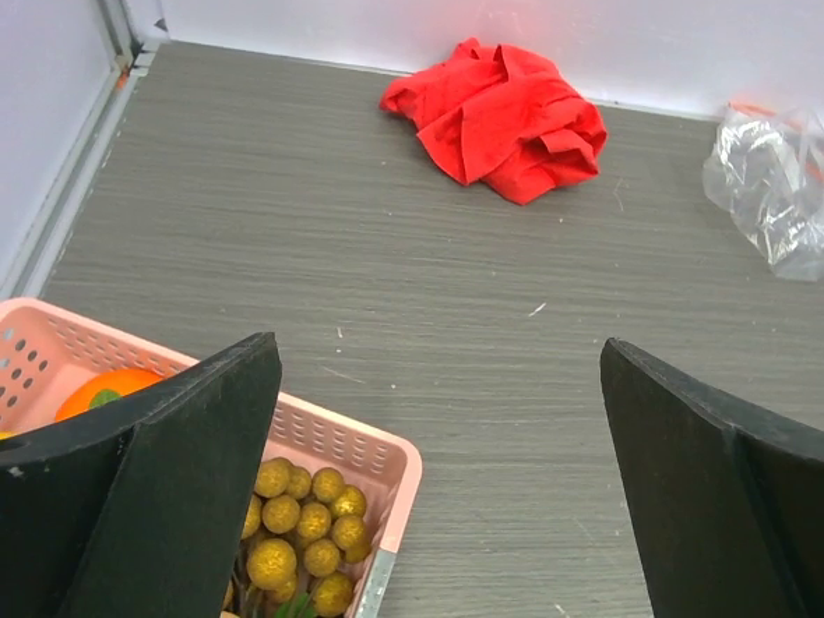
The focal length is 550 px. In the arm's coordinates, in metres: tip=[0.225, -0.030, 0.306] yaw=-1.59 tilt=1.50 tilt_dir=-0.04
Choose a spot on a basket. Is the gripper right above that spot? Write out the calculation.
Basket: at (53, 349)
Spot straight below the gripper: (371, 533)
Gap right in the picture ≈ -0.239 m
Gap up in the picture ≈ 0.116 m
Picture right, in the arm's axes = (cos(yaw), sin(yaw)) = (cos(-1.59), sin(-1.59)) = (-0.019, -1.000)
Picture up, in the arm's axes = (-sin(yaw), cos(yaw)) = (1.000, -0.019)
Move = gap right · picture right + gap up · picture up = -0.239 · (-0.019, -1.000) + 0.116 · (1.000, -0.019) = (0.121, 0.237) m
New position = tip + move = (0.225, -0.030) + (0.121, 0.237) = (0.346, 0.207) m
Length of the move = √(0.121² + 0.237²) = 0.266 m
Lined up (within 0.02 m)? 0.266 ≥ 0.02, so no
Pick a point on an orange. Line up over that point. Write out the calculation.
Orange: at (109, 387)
Spot straight below the gripper: (371, 533)
Gap right in the picture ≈ -0.179 m
Gap up in the picture ≈ 0.077 m
Picture right, in the arm's axes = (cos(yaw), sin(yaw)) = (cos(-1.59), sin(-1.59)) = (-0.019, -1.000)
Picture up, in the arm's axes = (-sin(yaw), cos(yaw)) = (1.000, -0.019)
Move = gap right · picture right + gap up · picture up = -0.179 · (-0.019, -1.000) + 0.077 · (1.000, -0.019) = (0.080, 0.178) m
New position = tip + move = (0.225, -0.030) + (0.080, 0.178) = (0.305, 0.148) m
Length of the move = √(0.080² + 0.178²) = 0.195 m
Already lined up (within 0.02 m)? 0.195 ≥ 0.02, so no
